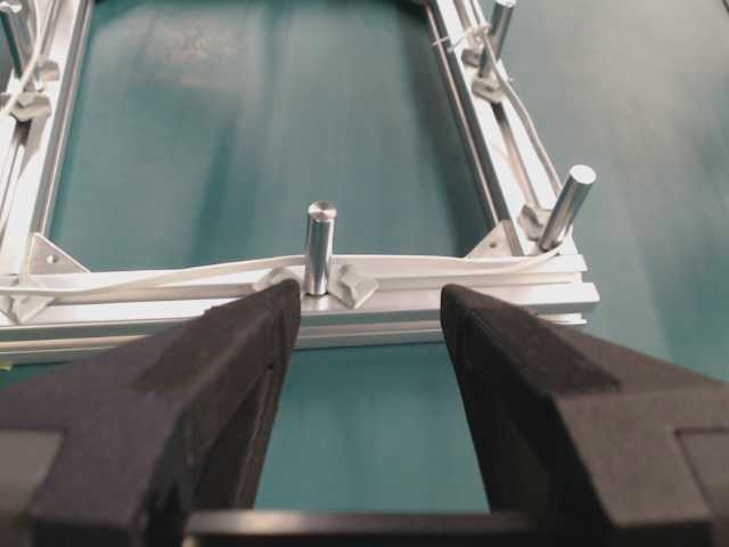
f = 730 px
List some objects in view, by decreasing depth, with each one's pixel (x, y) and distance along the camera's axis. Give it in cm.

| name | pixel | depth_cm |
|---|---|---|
| white cable | [39, 38] | 45.7 |
| white cable | [504, 81] | 45.4 |
| silver metal peg | [500, 27] | 43.8 |
| white cable | [493, 266] | 36.5 |
| white cable | [480, 266] | 36.4 |
| silver metal peg | [581, 179] | 33.4 |
| aluminum frame | [59, 310] | 32.7 |
| silver metal peg | [321, 215] | 30.4 |

